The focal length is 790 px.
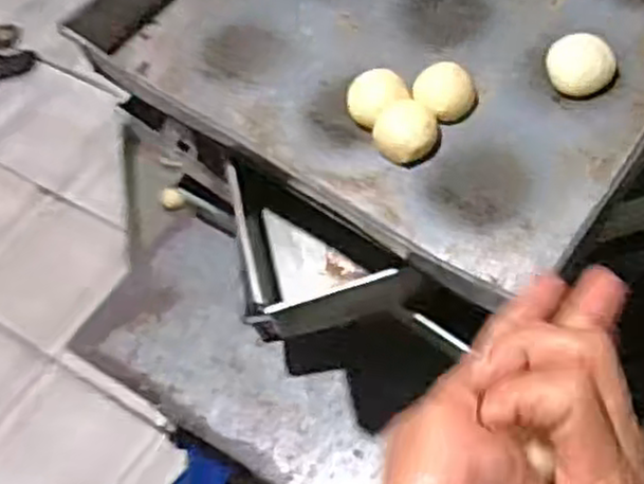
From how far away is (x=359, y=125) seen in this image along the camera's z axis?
0.613 metres

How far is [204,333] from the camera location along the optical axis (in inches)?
32.63

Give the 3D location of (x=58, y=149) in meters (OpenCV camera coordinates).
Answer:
(-0.656, -0.237, 2.101)

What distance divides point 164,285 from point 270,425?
0.658ft

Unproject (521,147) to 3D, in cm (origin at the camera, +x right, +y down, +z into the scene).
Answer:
(15.1, -7.1, 58.2)

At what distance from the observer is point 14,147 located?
211.5 cm

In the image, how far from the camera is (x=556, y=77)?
0.592m

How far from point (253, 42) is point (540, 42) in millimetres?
249

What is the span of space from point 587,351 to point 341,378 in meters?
0.494

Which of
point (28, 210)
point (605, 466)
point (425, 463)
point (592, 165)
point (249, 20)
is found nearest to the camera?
point (605, 466)

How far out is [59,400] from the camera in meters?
1.623

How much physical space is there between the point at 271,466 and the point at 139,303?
0.230 metres

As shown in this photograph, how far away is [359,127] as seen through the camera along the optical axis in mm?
614

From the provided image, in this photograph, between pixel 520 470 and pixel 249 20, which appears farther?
pixel 249 20

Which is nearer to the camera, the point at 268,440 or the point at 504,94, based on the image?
the point at 504,94

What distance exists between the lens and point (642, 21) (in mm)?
617

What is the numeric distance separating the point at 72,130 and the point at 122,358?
1443 millimetres

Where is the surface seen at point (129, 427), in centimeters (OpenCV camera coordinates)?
(-35.0, 34.0, 157.0)

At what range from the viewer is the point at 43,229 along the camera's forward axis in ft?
6.259

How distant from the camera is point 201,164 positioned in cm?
67.1

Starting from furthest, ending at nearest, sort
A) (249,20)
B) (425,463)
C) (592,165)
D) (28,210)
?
(28,210) > (249,20) > (592,165) > (425,463)

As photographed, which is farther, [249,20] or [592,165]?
[249,20]

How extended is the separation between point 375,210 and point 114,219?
1.388 meters
